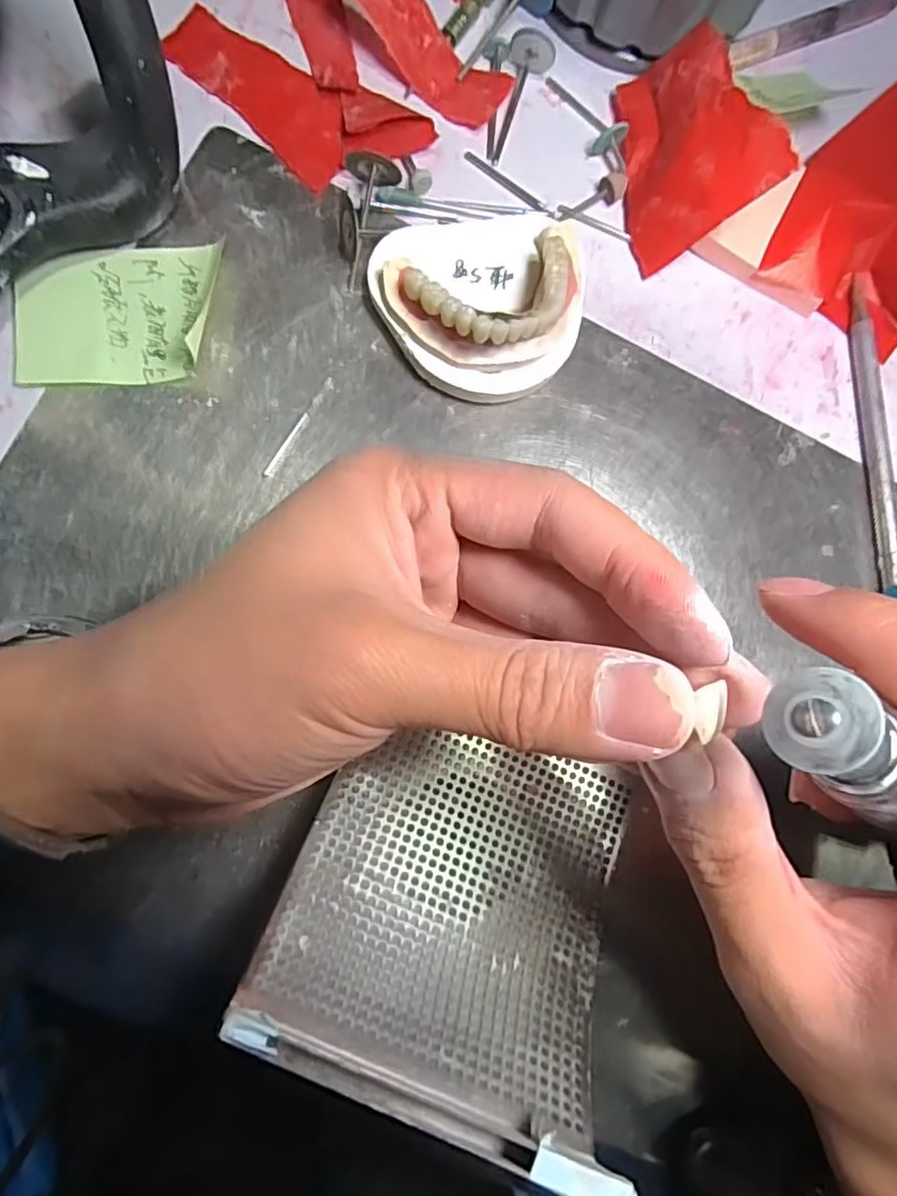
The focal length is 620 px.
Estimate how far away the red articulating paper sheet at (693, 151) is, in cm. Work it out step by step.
Edge pixels: (629, 244), (787, 127)
Real size ≈ 7.4 cm
Apparent size = √((787 - 629)² + (244 - 127)²) = 197 px
Depth = focal length × real size / apparent size = 620 × 7.4 / 197 = 23.3 cm
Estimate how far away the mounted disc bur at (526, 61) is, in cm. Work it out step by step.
Edge pixels: (517, 30), (496, 166)
Real size ≈ 5.4 cm
Apparent size = √((517 - 496)² + (166 - 30)²) = 138 px
Depth = focal length × real size / apparent size = 620 × 5.4 / 138 = 24.3 cm
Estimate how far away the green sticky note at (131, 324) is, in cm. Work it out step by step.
Edge pixels: (13, 314), (208, 314)
Real size ≈ 6.9 cm
Apparent size = 208 - 13 = 195 px
Depth = focal length × real size / apparent size = 620 × 6.9 / 195 = 21.9 cm
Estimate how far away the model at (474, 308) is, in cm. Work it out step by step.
Edge pixels: (368, 295), (583, 295)
Real size ≈ 7.6 cm
Apparent size = 583 - 368 = 215 px
Depth = focal length × real size / apparent size = 620 × 7.6 / 215 = 21.9 cm
